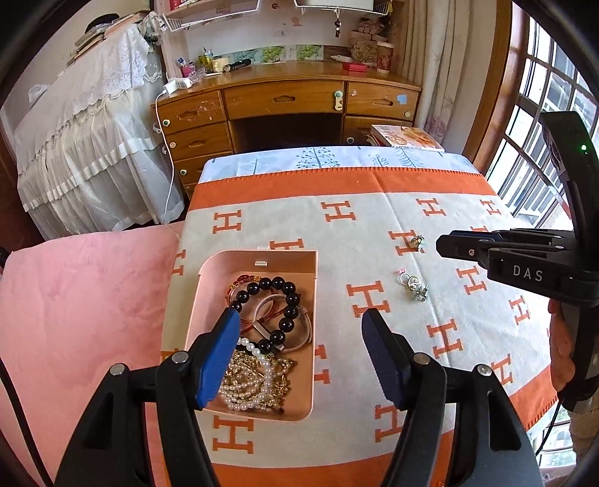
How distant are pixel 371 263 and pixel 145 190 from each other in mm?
1131

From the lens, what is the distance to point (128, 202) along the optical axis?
101.0cm

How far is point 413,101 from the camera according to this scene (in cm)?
74.7

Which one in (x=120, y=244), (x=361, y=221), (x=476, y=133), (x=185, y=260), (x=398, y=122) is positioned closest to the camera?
(x=185, y=260)

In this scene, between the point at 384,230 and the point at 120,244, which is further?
the point at 120,244

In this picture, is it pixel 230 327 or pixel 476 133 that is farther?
pixel 476 133

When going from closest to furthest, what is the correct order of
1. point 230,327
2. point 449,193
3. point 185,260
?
point 230,327, point 185,260, point 449,193

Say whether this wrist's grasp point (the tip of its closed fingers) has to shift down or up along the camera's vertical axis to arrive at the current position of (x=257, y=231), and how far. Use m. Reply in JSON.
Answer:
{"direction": "up", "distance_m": 0.068}

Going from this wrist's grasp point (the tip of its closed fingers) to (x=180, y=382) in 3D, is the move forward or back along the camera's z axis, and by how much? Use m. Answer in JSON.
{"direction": "back", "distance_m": 0.069}

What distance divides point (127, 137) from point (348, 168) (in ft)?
3.229

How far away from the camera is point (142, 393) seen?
5.8 cm

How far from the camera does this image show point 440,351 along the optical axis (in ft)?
0.724

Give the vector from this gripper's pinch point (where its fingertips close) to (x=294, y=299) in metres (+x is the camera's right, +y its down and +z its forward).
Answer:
(-0.004, 0.012, 0.106)

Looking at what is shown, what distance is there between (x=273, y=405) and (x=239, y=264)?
0.550 ft

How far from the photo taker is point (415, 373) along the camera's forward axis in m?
0.067

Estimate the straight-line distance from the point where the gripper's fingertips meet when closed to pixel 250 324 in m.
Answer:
0.134

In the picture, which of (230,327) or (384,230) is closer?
(230,327)

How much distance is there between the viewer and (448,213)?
0.344 meters

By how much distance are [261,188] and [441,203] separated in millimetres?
329

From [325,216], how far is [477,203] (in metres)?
0.329

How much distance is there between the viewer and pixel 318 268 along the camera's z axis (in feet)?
0.968

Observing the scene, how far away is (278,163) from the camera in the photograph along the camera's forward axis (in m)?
0.436

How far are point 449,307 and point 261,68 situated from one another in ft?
3.981

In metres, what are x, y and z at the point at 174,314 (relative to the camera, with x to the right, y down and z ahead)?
(-0.162, 0.078, 0.264)

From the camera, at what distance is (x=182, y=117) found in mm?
775

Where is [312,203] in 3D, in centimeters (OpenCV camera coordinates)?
(2.2, -8.1, 36.2)

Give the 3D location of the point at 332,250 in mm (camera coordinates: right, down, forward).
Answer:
(46, -5, 310)
